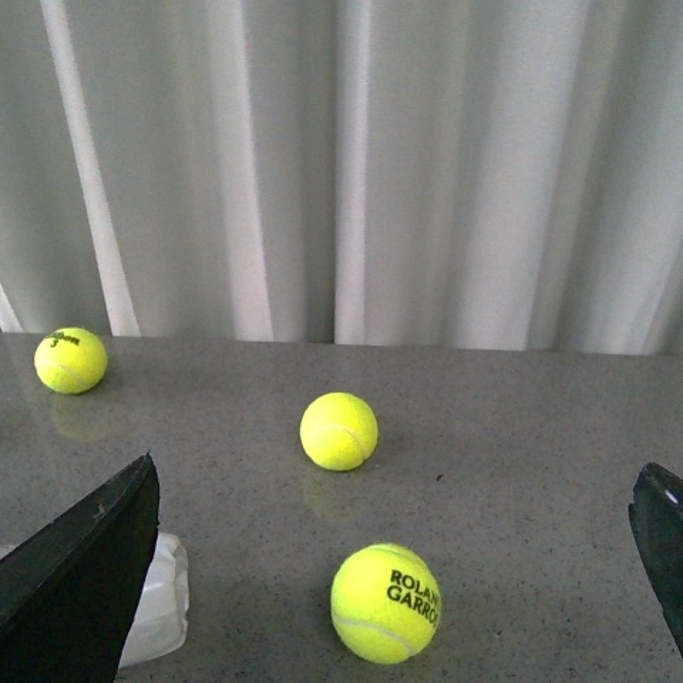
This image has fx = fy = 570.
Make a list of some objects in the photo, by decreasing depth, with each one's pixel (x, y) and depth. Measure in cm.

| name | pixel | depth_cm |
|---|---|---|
| yellow tennis ball | [70, 360] | 57.8 |
| yellow tennis ball | [339, 431] | 47.5 |
| yellow tennis ball | [386, 601] | 33.0 |

